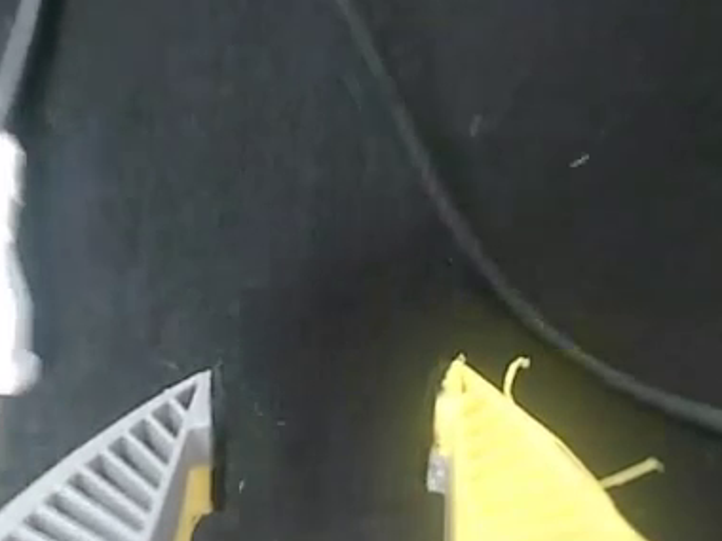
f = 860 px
Operator: Point (320, 69) is how far from the camera? No need to be exact.
Robot: About 15 cm
Operator: I want to know how far point (667, 361) is from the camera. No need to be exact.
Robot: About 15 cm
Operator: What's the depth of point (460, 445) in this frame? No need to be exact.
Robot: About 11 cm
